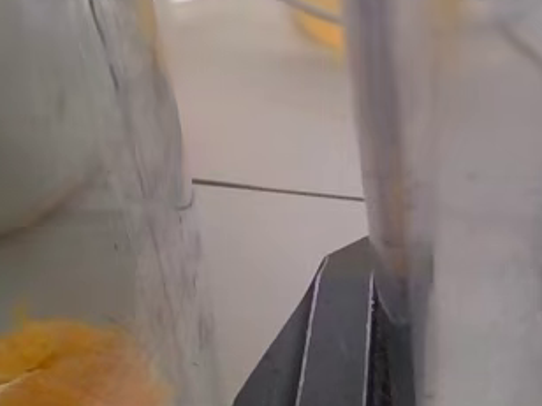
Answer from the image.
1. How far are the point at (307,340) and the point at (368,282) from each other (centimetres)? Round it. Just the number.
1
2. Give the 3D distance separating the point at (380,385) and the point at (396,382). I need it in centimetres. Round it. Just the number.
1
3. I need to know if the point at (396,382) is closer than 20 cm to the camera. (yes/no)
Yes.
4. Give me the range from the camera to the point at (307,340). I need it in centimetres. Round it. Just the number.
7
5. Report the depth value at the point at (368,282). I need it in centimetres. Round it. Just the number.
7
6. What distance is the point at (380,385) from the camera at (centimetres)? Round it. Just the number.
7
